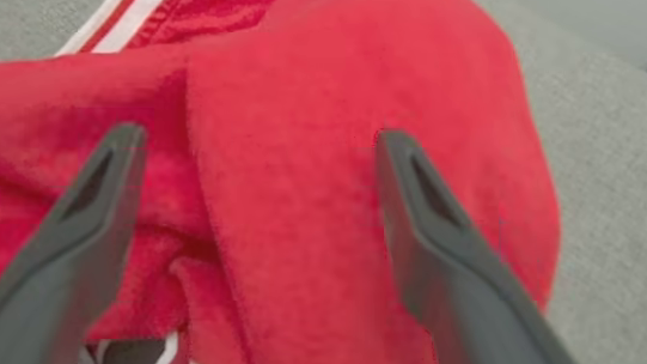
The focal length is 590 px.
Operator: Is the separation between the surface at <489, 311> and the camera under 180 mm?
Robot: yes
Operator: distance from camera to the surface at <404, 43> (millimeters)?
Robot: approximately 126 mm
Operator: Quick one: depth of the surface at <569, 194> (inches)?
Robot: approximately 8.8 in
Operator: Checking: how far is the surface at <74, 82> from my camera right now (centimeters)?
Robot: approximately 12.1 cm
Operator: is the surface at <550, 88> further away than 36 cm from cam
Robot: no
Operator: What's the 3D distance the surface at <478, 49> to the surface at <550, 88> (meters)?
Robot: approximately 0.153 m
